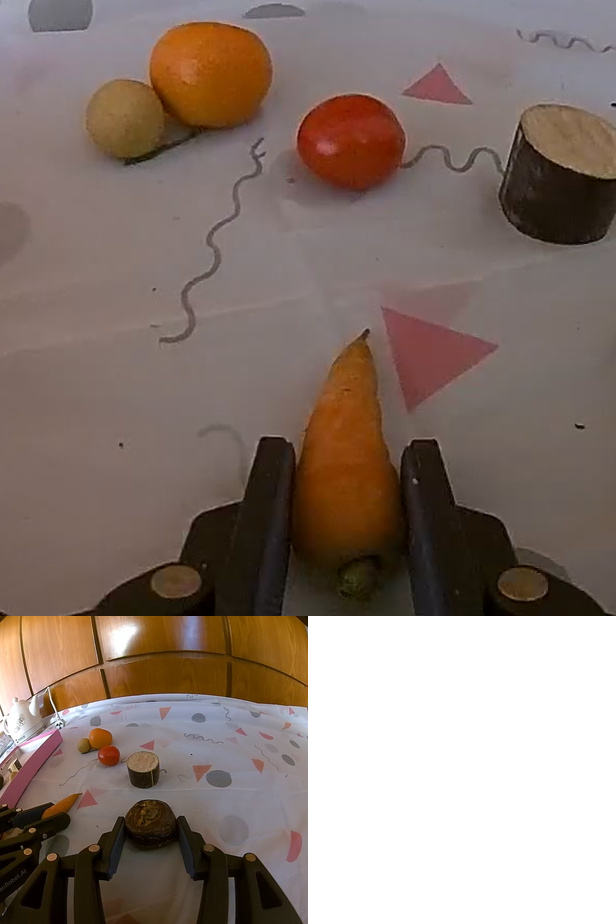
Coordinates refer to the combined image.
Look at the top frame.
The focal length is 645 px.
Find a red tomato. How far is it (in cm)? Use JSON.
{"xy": [351, 143], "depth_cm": 17.4}
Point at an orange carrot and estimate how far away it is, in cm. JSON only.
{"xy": [346, 472], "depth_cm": 10.9}
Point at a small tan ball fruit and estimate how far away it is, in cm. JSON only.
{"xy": [125, 120], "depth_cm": 18.5}
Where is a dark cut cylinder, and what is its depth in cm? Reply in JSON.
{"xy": [567, 174], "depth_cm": 15.7}
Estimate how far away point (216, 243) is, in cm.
16.8
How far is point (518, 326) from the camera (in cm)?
15.0
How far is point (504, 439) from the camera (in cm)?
12.8
